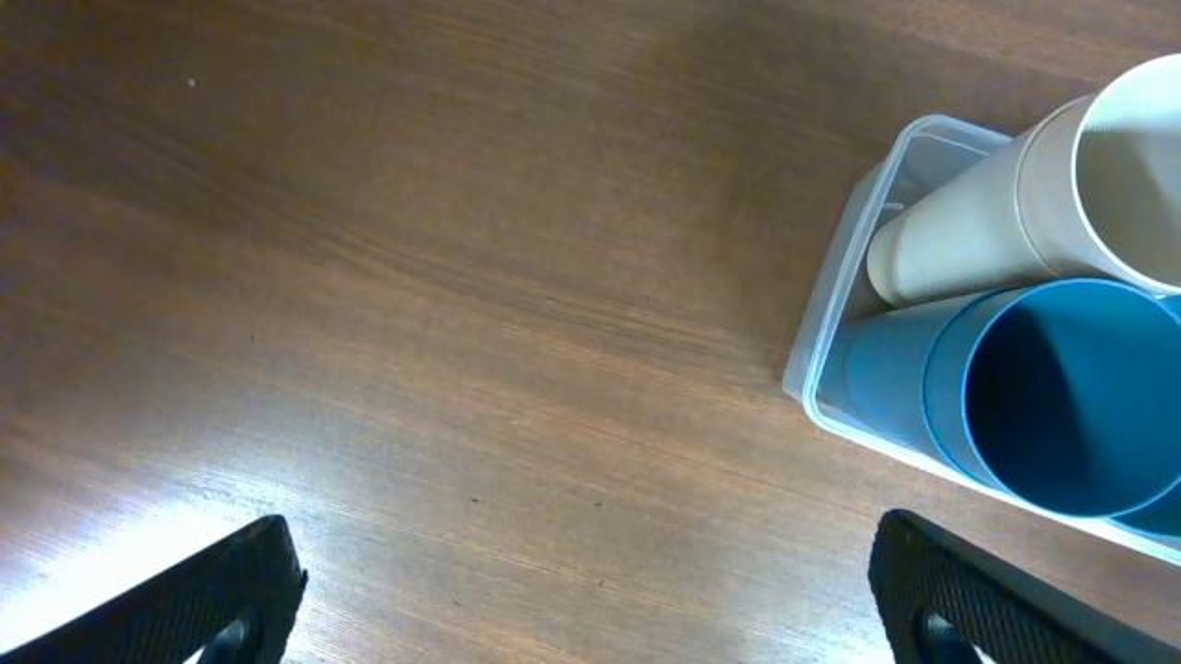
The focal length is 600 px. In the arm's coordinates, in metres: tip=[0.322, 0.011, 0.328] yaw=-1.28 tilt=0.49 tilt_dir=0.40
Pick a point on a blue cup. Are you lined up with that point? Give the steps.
Blue cup: pixel (1052, 380)
Spot straight below the gripper: (616, 394)
Offset right in the picture ~ 0.213 m
Offset up in the picture ~ 0.020 m
Picture right, in the arm's axes = (cos(yaw), sin(yaw)) = (cos(-1.28), sin(-1.28)) = (0.287, -0.958)
Picture up, in the arm's axes = (-sin(yaw), cos(yaw)) = (0.958, 0.287)
Move = offset right * picture right + offset up * picture up = 0.213 * (0.287, -0.958) + 0.020 * (0.958, 0.287) = (0.080, -0.198) m
Goal = tip + move = (0.322, 0.011) + (0.080, -0.198) = (0.402, -0.187) m
Distance to move = sqrt(0.080**2 + (-0.198)**2) = 0.214 m
Lined up (within 0.02 m)? 0.214 >= 0.02, so no
